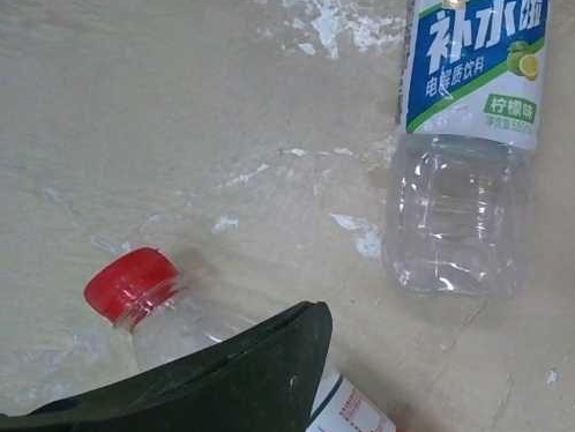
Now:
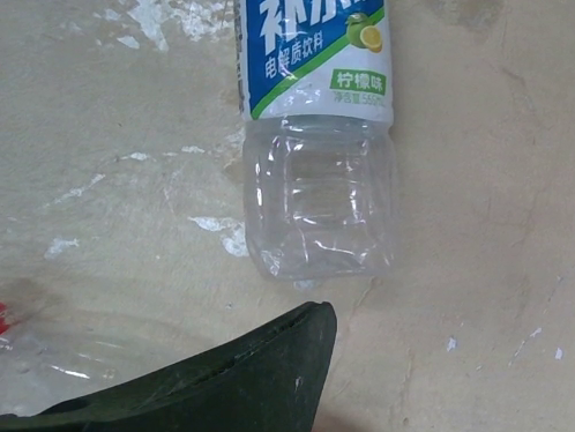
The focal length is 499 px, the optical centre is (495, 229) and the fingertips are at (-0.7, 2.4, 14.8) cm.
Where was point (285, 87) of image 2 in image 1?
[442, 106]
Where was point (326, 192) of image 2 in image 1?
[462, 211]
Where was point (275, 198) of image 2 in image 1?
[415, 210]
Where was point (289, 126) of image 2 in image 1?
[439, 144]
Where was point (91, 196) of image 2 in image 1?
[254, 183]
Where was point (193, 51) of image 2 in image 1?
[359, 61]
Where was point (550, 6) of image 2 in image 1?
out of view
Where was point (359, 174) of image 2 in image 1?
[497, 199]
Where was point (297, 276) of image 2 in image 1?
[423, 289]
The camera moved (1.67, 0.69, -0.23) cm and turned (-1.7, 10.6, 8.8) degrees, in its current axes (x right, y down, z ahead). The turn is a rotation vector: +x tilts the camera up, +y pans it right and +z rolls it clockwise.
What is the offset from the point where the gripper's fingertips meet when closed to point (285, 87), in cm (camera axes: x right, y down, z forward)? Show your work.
Match in image 1: (442, 106)
Lens distortion: small
Corrected for the turn = (442, 106) rotated by (1.7, -10.6, -8.8) degrees = (325, 102)
Parallax in x = 325 − 285 = 40 px
Pixels from centre = 325 − 495 = -170 px
Depth = (focal length × move right − pixels from centre × move ahead) / parallax = (499 × 1.67 − (-170) × (-0.23)) / 40 = (833.33 − 39.1) / 40 = 794.23 / 40 = 19.9 cm
Right of the camera = (x − centre x) × depth / focal length = (285 − 495) × 19.9 / 499 = -8.4 cm
Down from the camera = (y − centre y) × depth / focal length = (87 − 229) × 19.9 / 499 = -5.7 cm
From the fingertips = (right, down, depth) − fingertips = (-8.4, -5.7, 19.9) − (-0.7, 2.4, 14.8) = (-7.7, -8.1, 5.1) cm
Between the fingers? no
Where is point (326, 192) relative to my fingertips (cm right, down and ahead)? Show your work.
Match in image 1: (462, 211)
Lens distortion: small
Corrected for the turn = (462, 211) rotated by (1.7, -10.6, -8.8) degrees = (364, 208)
Parallax in x = 364 − 326 = 38 px
Pixels from centre = 364 − 495 = -131 px
Depth = (focal length × move right − pixels from centre × move ahead) / parallax = (499 × 1.67 − (-131) × (-0.23)) / 38 = (833.33 − 30.13) / 38 = 803.2 / 38 = 21.1 cm
Right of the camera = (x − centre x) × depth / focal length = (326 − 495) × 21.1 / 499 = -7.1 cm
Down from the camera = (y − centre y) × depth / focal length = (192 − 229) × 21.1 / 499 = -1.6 cm
From the fingertips = (right, down, depth) − fingertips = (-7.1, -1.6, 21.1) − (-0.7, 2.4, 14.8) = (-6.4, -4.0, 6.3) cm
Between the fingers? no
